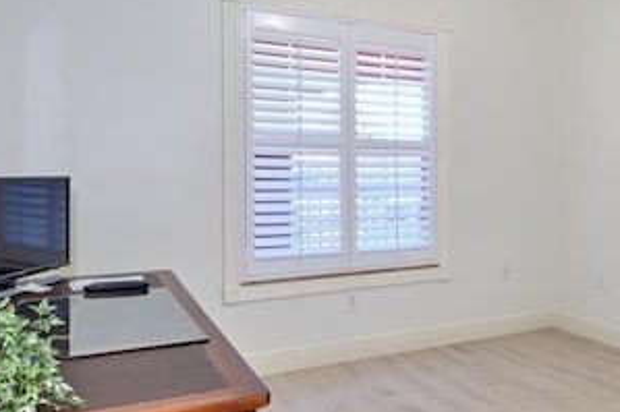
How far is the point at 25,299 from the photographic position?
2.34 m

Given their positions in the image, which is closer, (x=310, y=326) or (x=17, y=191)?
(x=17, y=191)

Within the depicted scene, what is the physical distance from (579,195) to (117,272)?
2.92 m

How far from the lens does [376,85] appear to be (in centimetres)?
381

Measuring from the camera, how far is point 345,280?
3.82 metres

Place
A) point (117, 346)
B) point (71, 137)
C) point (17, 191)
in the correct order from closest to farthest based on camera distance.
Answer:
point (117, 346) < point (17, 191) < point (71, 137)

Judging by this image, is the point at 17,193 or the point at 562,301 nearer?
the point at 17,193

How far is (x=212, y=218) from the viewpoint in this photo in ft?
11.6

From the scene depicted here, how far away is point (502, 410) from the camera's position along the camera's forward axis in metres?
2.97

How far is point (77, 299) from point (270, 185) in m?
1.50

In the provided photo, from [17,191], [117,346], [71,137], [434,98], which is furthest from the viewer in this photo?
[434,98]

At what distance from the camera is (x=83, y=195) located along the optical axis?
332 cm

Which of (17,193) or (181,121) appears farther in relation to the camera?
(181,121)

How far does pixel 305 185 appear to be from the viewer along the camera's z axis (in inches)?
146

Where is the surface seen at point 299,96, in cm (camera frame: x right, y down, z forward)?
(-4, -65, 363)

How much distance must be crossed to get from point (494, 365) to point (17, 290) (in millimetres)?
2492

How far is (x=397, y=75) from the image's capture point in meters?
3.85

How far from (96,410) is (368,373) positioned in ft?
8.47

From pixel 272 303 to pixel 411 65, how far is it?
66.6 inches

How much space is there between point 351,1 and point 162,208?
63.5 inches

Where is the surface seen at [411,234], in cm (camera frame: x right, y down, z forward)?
(67, 18, 397)

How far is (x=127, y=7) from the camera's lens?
331cm

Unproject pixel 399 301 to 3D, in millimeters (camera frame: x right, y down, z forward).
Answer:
(587, 595, 3969)
